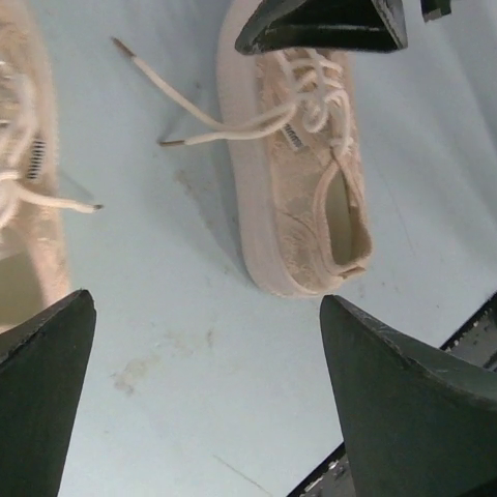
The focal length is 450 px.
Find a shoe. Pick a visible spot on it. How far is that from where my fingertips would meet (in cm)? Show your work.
Where the fingertips would meet: pixel (202, 302), depth ≈ 14.9 cm
Shoe: pixel (285, 88), depth ≈ 30.6 cm
Forward = object depth - fingertip depth = 30.6 - 14.9 = 15.7 cm
Right of the fingertips ≈ 5.4 cm
Down from the fingertips ≈ -12.9 cm
Distance = sqrt(forward^2 + right^2 + down^2) = sqrt(15.7^2 + 5.4^2 + (-12.9)^2) = 21.0 cm
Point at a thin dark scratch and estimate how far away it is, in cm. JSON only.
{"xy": [217, 458], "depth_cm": 34.0}
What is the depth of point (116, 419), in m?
0.309
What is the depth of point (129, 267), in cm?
31.4
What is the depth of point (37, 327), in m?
0.109
